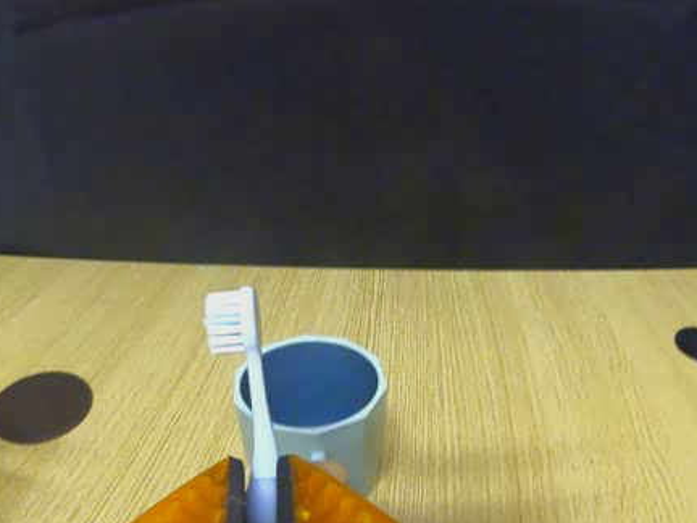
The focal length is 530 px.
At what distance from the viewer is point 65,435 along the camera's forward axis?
334 millimetres

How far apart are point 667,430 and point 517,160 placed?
29.6cm

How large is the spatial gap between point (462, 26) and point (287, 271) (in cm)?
35.0

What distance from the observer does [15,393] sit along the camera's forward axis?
374 millimetres

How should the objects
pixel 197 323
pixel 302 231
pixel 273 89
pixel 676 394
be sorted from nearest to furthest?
pixel 676 394, pixel 273 89, pixel 197 323, pixel 302 231

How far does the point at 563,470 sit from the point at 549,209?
0.289 m

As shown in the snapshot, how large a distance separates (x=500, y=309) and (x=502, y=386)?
0.401ft

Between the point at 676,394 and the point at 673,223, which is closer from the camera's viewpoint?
the point at 676,394

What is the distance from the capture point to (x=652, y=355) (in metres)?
0.405

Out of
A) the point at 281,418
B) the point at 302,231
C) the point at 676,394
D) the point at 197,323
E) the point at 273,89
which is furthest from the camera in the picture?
the point at 302,231

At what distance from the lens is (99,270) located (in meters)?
0.599

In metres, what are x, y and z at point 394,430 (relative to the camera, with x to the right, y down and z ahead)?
(0.037, 0.137, 0.356)

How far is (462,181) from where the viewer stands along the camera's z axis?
483mm

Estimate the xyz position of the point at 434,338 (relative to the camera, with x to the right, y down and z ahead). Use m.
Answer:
(0.079, 0.078, 0.459)

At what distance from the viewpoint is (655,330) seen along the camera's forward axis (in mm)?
438

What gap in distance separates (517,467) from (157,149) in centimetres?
46.5

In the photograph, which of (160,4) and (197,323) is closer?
(160,4)

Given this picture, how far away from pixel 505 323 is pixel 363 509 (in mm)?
388

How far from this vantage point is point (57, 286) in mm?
560

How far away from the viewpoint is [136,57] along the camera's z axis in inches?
16.84

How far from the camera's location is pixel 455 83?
1.356 feet

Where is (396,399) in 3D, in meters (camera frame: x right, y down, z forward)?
(0.040, 0.120, 0.388)

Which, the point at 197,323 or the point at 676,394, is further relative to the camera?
the point at 197,323
